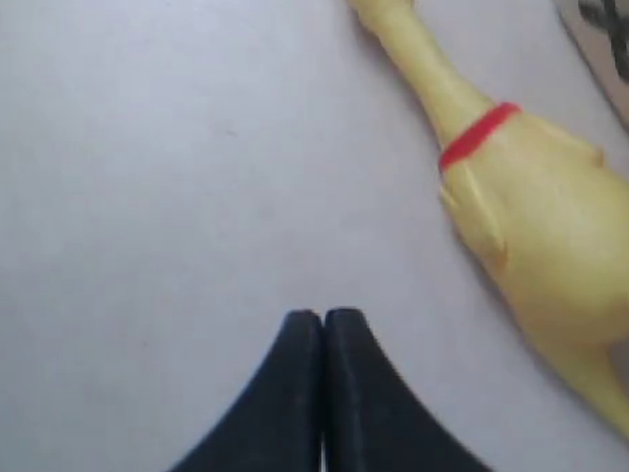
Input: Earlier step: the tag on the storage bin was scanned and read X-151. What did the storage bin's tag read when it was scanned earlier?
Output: The storage bin's tag read X-151.
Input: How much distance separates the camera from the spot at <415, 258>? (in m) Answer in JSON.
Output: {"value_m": 0.399}
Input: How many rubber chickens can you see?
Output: One
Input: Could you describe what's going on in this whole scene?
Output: A yellow rubber chicken with a red band around its neck lies on a plain, pale surface, partly cut off by the edges of the view. Two dark gripper fingers point up from the bottom of the picture, and part of a dark object and a brownish area show in the top right corner. The picture is a bit blurry.
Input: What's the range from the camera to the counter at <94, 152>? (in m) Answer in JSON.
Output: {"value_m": 0.418}
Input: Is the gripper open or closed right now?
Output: The gripper looks closed, with its two dark fingers touching or nearly touching.
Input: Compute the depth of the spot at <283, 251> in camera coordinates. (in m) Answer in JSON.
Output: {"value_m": 0.403}
